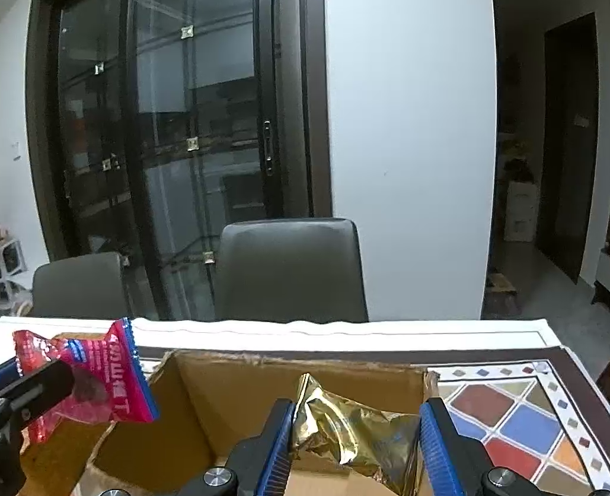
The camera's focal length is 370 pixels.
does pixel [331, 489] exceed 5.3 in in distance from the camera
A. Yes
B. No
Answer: A
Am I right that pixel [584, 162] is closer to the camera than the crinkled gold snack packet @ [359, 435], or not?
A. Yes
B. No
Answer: B
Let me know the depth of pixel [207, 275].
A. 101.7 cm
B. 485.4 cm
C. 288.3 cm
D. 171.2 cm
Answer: D
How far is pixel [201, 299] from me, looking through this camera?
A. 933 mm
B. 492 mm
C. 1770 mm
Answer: C
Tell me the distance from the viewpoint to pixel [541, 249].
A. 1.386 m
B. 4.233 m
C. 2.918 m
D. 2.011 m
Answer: C
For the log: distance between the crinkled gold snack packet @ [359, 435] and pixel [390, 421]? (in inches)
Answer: 0.5 in.
